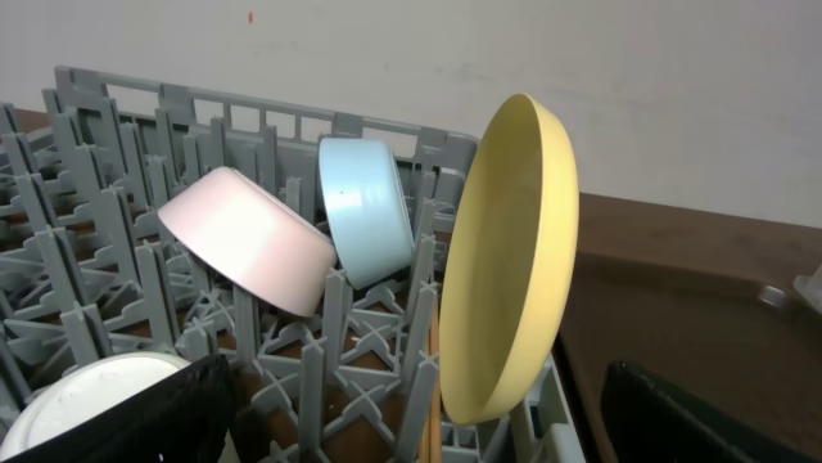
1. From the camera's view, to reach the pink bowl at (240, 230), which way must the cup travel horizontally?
left
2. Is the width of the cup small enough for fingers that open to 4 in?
yes
